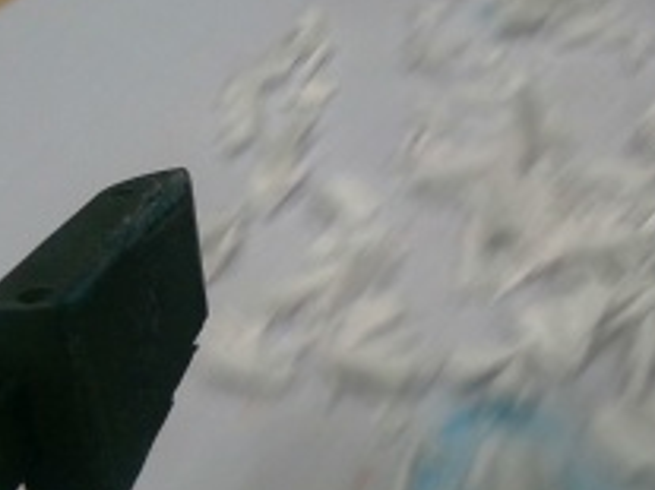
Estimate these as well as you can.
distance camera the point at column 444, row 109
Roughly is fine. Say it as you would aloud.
twenty-six centimetres
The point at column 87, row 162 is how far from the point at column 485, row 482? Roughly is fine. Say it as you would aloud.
twenty-one centimetres
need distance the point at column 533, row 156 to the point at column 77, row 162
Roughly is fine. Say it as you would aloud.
nineteen centimetres
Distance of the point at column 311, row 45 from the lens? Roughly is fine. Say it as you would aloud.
thirty-one centimetres
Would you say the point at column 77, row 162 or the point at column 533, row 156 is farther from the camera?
the point at column 77, row 162
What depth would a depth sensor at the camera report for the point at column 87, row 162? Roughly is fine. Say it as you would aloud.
thirty centimetres
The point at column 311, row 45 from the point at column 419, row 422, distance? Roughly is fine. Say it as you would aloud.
nineteen centimetres
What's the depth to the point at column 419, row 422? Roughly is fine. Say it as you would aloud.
eighteen centimetres
